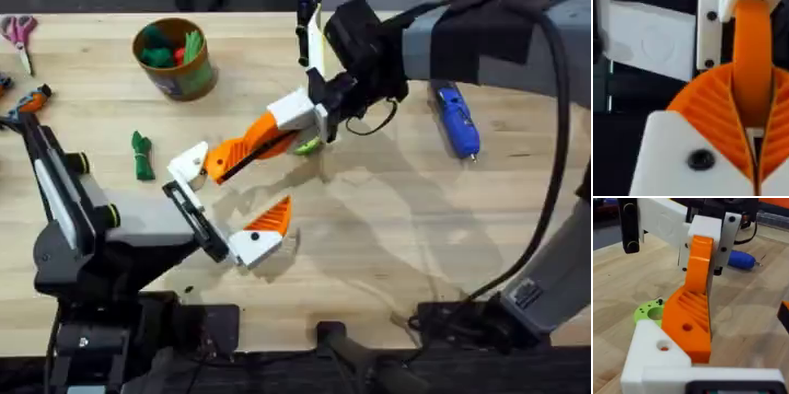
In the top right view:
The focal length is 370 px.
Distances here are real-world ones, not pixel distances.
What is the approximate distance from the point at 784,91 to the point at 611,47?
0.684 ft

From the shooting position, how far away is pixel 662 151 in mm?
146

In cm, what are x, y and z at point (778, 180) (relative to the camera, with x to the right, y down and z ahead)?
(3.1, 2.9, 13.3)

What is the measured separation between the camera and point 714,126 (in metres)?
0.164

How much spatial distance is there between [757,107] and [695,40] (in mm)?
145

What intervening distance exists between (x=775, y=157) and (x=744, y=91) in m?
0.042

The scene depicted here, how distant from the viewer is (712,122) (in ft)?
0.544

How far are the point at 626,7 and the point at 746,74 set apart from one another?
0.593 feet

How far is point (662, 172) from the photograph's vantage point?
0.138 metres

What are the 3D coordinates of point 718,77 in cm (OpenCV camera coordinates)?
(1.3, -1.0, 18.0)

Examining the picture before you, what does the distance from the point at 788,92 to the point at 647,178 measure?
75 millimetres

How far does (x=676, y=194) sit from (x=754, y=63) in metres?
0.078

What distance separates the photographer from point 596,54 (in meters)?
0.346

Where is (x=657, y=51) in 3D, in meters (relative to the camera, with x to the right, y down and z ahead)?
(-0.028, -0.040, 0.328)

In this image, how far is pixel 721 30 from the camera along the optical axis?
11.25 inches

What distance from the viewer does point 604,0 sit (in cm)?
32.9

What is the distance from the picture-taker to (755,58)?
0.180 metres

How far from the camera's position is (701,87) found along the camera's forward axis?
17.6cm
